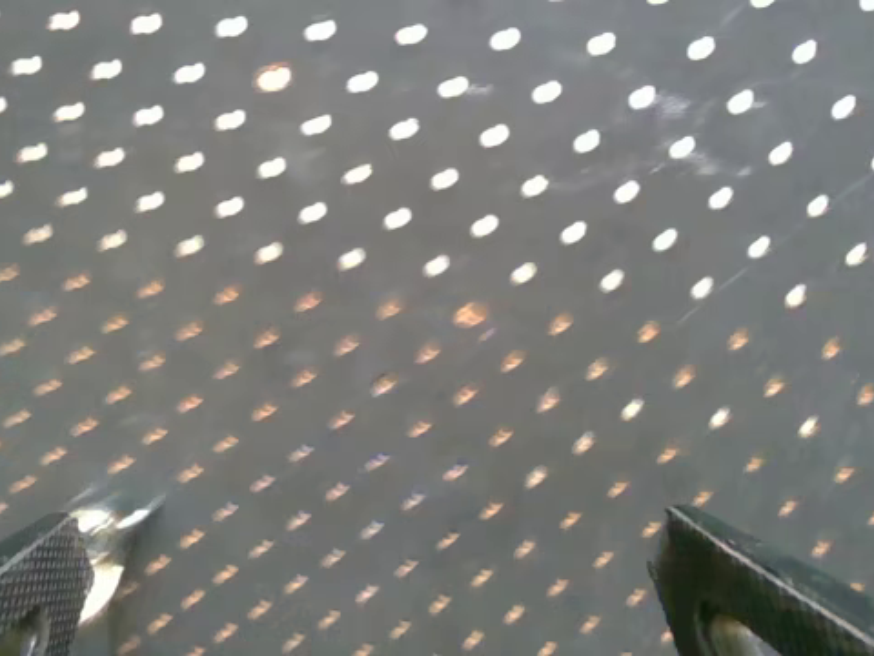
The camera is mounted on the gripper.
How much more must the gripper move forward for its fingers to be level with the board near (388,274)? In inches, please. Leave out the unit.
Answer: 4.3
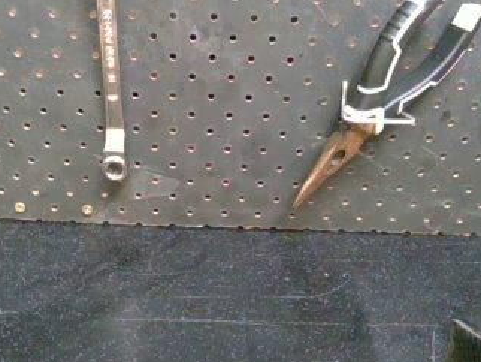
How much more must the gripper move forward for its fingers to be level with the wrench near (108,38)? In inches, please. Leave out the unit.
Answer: 9.8
